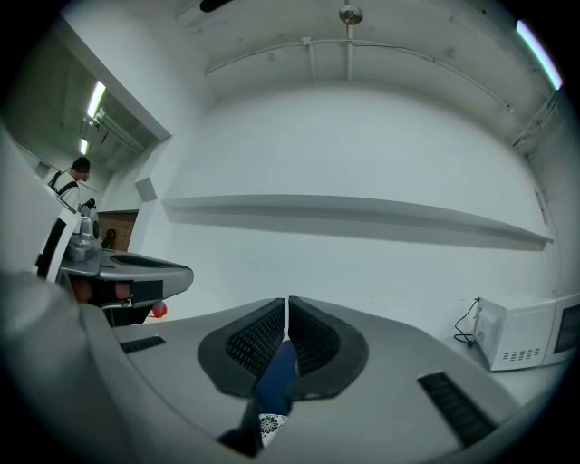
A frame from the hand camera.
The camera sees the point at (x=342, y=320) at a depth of 0.07 meters.
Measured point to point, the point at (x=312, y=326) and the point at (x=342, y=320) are 0.02 meters apart.
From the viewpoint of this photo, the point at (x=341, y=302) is 0.62 meters away.
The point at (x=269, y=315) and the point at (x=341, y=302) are 0.67 meters apart.
